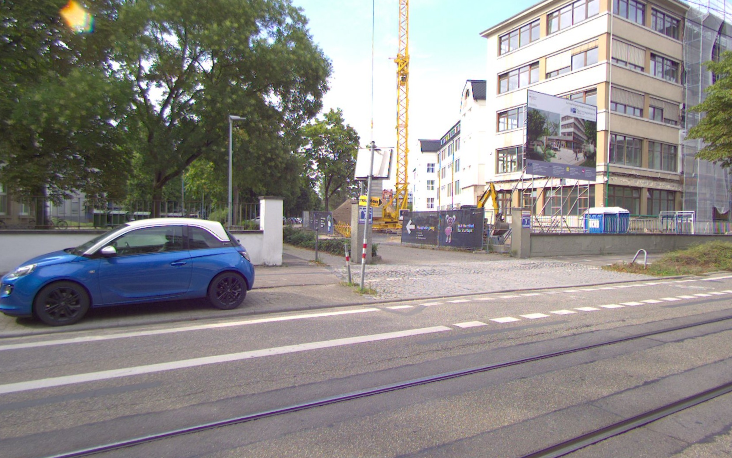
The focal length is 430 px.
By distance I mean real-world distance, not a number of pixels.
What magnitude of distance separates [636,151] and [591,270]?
31.0 metres

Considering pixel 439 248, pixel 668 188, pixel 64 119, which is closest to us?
pixel 64 119

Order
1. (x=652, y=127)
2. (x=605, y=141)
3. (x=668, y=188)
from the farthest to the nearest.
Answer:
(x=668, y=188)
(x=652, y=127)
(x=605, y=141)

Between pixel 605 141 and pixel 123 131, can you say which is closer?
pixel 123 131

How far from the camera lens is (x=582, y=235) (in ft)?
65.2

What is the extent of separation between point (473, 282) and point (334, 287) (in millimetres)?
3728

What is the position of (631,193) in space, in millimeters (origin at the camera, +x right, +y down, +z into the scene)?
(23464, -3032, 38302)

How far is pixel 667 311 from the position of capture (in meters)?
7.49

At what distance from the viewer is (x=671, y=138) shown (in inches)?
1609

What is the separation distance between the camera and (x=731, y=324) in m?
6.56

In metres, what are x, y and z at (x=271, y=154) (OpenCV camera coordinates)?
(-3.97, -3.01, 18.07)

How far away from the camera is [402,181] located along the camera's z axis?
42.3m

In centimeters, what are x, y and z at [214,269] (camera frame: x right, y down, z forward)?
(-253, 65, 723)

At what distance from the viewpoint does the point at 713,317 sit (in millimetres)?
6987

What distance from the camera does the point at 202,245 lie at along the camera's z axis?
718 cm

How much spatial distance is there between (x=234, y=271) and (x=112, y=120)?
11581 mm

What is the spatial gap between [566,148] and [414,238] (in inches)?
348

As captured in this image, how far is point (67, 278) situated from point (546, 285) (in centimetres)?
993

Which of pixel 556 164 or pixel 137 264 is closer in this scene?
pixel 137 264

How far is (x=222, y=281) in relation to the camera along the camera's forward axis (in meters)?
7.31

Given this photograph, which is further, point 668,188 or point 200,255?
point 668,188

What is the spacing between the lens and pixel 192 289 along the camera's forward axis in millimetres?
7081

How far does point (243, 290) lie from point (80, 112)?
10.7 m
